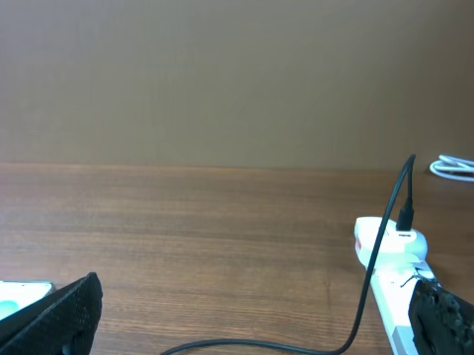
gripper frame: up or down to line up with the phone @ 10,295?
down
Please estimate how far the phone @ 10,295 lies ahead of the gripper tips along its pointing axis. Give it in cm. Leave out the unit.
17.3
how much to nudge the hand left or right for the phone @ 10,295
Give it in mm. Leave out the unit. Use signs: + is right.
-255
